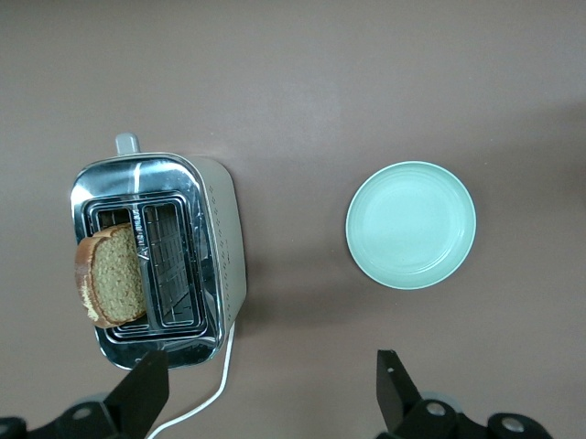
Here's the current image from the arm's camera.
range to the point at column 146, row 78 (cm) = 53.7
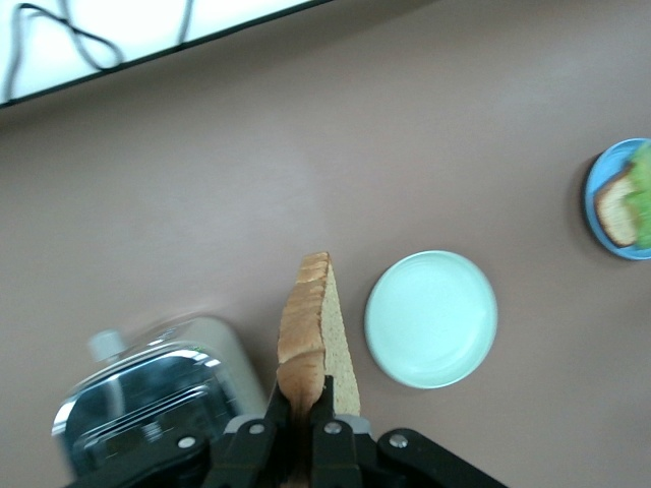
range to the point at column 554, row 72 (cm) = 63.9
